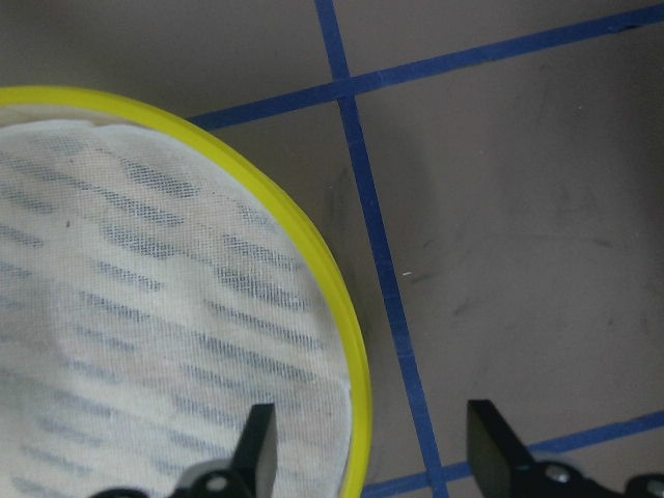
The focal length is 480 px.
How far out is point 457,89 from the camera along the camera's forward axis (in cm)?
27.8

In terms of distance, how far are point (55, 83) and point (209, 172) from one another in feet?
0.51

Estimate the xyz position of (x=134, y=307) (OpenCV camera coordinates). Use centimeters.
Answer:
(-8.4, 2.6, 19.8)

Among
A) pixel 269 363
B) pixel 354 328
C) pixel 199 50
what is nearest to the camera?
pixel 354 328

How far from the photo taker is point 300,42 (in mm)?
274

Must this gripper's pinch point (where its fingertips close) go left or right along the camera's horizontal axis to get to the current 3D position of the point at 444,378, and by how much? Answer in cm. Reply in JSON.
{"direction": "right", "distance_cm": 5.3}

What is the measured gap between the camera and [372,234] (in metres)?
0.28

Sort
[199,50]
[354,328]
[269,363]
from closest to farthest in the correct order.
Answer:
[354,328], [269,363], [199,50]

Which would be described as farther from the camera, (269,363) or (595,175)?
(595,175)

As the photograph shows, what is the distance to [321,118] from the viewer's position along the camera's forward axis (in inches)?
10.93

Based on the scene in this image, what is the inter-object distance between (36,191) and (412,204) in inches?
7.36

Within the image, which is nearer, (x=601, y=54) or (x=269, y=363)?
(x=269, y=363)

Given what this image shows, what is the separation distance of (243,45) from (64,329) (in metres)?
0.18

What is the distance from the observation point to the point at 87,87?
0.27 metres

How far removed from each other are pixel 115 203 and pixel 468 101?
7.80 inches

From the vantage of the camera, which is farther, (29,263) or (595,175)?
(595,175)

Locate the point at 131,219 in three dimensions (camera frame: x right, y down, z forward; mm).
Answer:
(-83, -11, 193)

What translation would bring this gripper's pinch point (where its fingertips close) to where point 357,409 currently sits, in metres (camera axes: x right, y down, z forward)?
(-0.004, 0.002, 0.021)

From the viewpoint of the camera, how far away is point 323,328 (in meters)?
0.19

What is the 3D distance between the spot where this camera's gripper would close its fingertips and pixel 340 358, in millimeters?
37

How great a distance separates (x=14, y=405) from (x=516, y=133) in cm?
28.5

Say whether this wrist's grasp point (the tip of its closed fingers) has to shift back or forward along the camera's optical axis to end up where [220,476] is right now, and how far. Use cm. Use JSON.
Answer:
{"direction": "back", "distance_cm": 5.2}

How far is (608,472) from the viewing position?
29.2 cm

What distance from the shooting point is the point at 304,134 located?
27.8cm

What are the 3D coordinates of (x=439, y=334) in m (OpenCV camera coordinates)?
(0.060, 0.053, 0.285)

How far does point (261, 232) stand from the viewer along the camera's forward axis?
19.0cm

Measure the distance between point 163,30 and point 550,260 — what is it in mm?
261
